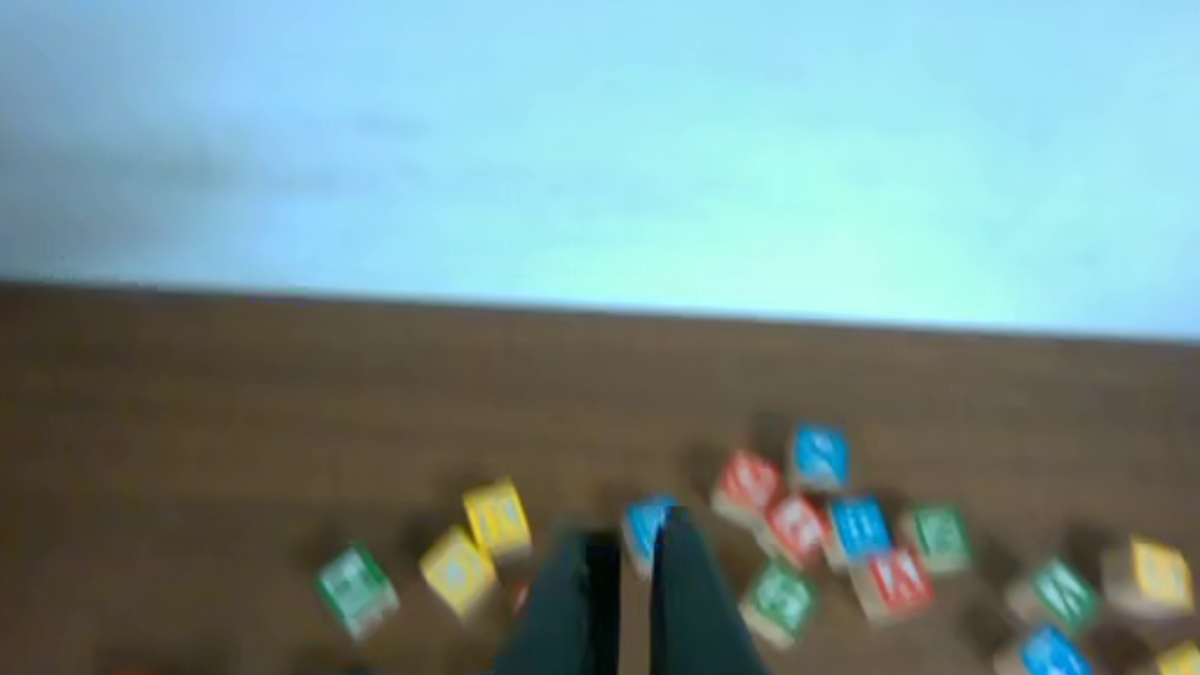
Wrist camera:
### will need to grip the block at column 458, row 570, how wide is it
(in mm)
Around 40 millimeters.

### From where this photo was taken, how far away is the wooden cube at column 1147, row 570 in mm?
Around 454 millimeters.

